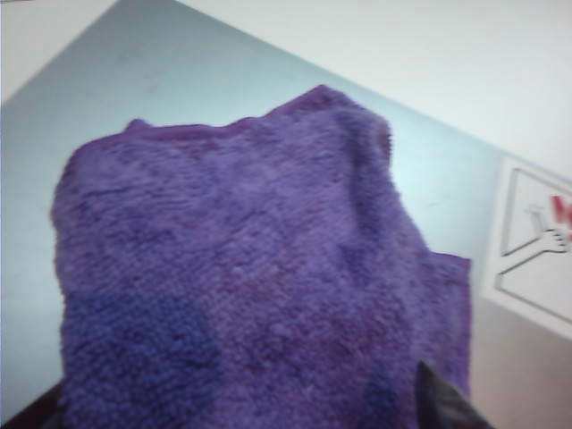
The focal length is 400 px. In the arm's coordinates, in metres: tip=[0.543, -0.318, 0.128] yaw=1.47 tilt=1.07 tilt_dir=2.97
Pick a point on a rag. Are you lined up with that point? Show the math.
Rag: pixel (249, 287)
Where the gripper would land if it went straight down: (251, 383)
Offset right in the picture ≈ -0.003 m
Offset up in the picture ≈ 0.026 m
Picture right, in the arm's axes = (cos(yaw), sin(yaw)) = (cos(1.47), sin(1.47)) = (0.101, 0.995)
Picture up, in the arm's axes = (-sin(yaw), cos(yaw)) = (-0.995, 0.101)
Move = offset right × picture right + offset up × picture up = -0.003 × (0.101, 0.995) + 0.026 × (-0.995, 0.101) = (-0.026, 0.000) m
New position = tip + move = (0.543, -0.318) + (-0.026, 0.000) = (0.517, -0.318) m
Distance to move = √((-0.026)² + 0.000²) = 0.026 m
Lined up (within 0.02 m)? 0.026 ≥ 0.02, so no
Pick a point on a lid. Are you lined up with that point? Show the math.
Lid: pixel (144, 71)
Where the gripper would land if it went straight down: (251, 383)
Offset right in the picture ≈ -0.062 m
Offset up in the picture ≈ 0.150 m
Picture right, in the arm's axes = (cos(yaw), sin(yaw)) = (cos(1.47), sin(1.47)) = (0.101, 0.995)
Picture up, in the arm's axes = (-sin(yaw), cos(yaw)) = (-0.995, 0.101)
Move = offset right × picture right + offset up × picture up = -0.062 × (0.101, 0.995) + 0.150 × (-0.995, 0.101) = (-0.156, -0.047) m
New position = tip + move = (0.543, -0.318) + (-0.156, -0.047) = (0.387, -0.365) m
Distance to move = √((-0.156)² + (-0.047)²) = 0.163 m
Lined up (within 0.02 m)? 0.163 ≥ 0.02, so no
